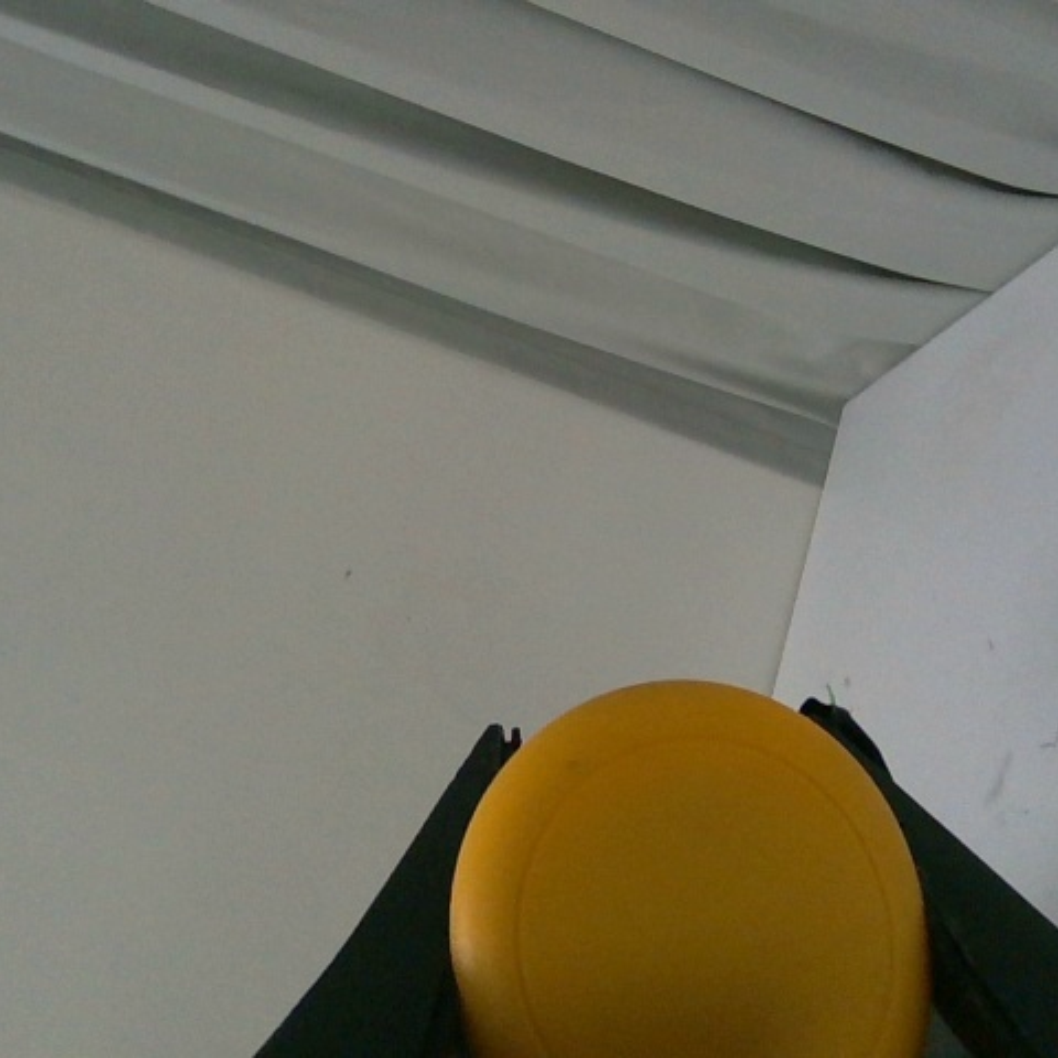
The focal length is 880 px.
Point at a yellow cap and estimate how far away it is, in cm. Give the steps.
Pixel: (686, 882)
Endpoints: (457, 869), (913, 869)
Span in pixels = 913 − 457 = 456 px
Real span ≈ 3.7 cm
Distance = focal length × real span ÷ span in pixels = 880 × 3.7 ÷ 456 = 7.1 cm
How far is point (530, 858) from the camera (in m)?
0.067
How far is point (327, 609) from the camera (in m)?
0.778
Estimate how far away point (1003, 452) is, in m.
0.579
